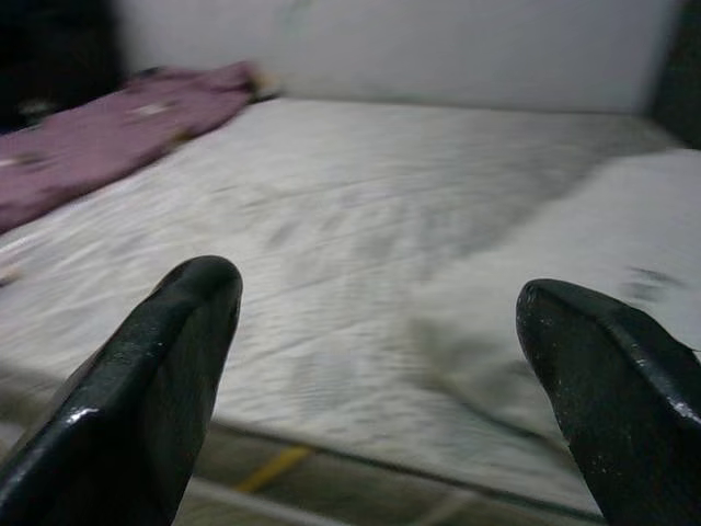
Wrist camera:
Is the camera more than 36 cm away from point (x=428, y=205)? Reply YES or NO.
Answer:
YES.
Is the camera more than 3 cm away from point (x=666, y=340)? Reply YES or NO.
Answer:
YES.
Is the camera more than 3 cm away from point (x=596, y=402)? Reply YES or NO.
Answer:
YES.
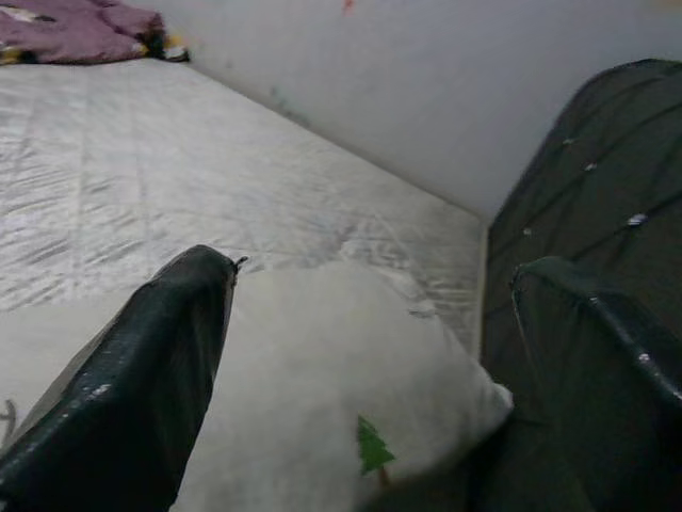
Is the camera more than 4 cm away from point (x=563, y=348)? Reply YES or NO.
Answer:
YES.
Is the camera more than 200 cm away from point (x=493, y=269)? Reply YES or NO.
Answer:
NO.
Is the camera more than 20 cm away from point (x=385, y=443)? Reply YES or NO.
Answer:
YES.
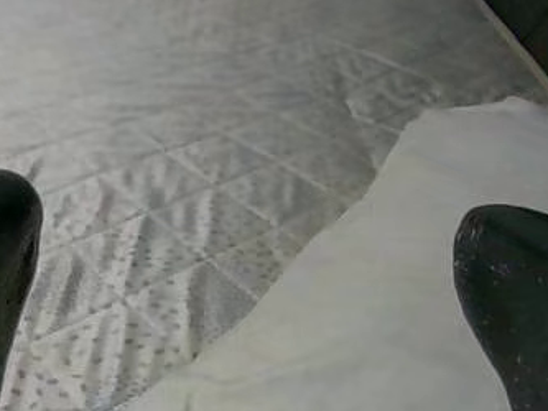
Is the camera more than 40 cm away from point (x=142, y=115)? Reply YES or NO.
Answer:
YES.
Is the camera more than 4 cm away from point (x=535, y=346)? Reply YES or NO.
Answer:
YES.
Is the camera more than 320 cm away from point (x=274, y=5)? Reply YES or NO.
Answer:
NO.
